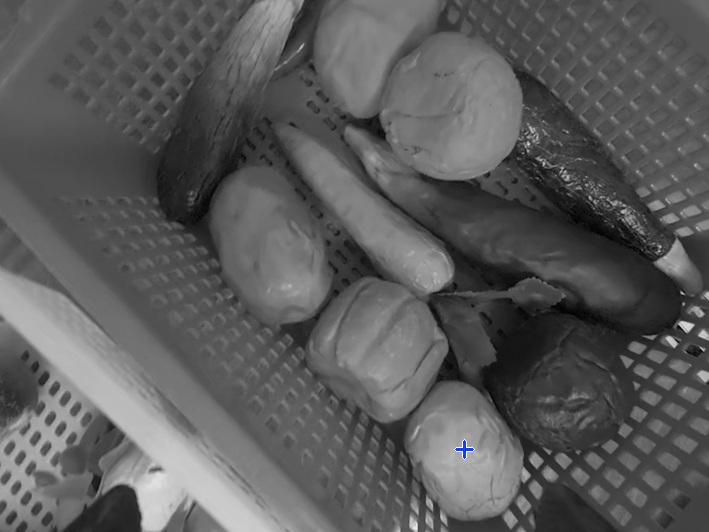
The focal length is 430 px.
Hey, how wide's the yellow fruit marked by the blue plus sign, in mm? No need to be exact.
Something like 49 millimetres.

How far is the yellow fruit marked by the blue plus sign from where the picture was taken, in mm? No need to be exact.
The camera is 202 millimetres from the yellow fruit marked by the blue plus sign.

